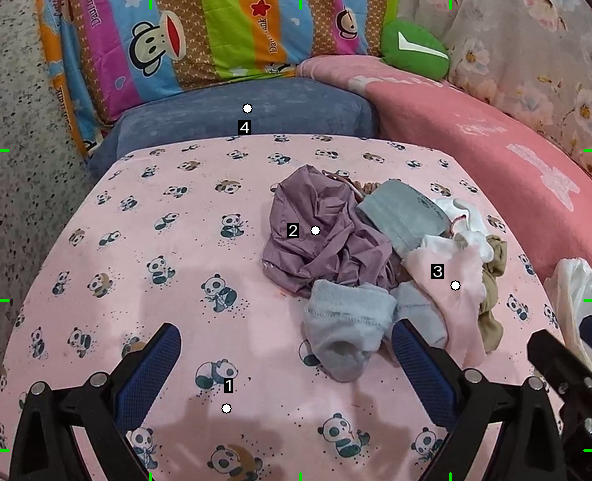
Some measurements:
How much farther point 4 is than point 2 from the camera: 34.5 cm.
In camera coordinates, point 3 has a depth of 15.3 cm.
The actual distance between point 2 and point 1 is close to 15.8 cm.
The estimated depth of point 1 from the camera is 14.8 cm.
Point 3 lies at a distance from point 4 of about 58.6 cm.
